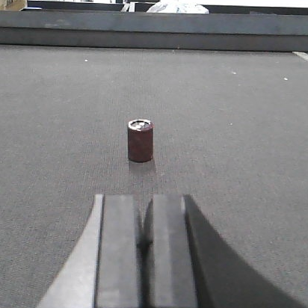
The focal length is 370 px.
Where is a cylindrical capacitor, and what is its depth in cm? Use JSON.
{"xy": [139, 141], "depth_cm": 42.1}
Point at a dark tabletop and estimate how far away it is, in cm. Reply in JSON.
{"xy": [16, 142], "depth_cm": 46.6}
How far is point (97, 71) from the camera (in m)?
0.740
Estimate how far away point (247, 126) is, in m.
0.533
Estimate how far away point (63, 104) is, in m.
0.583
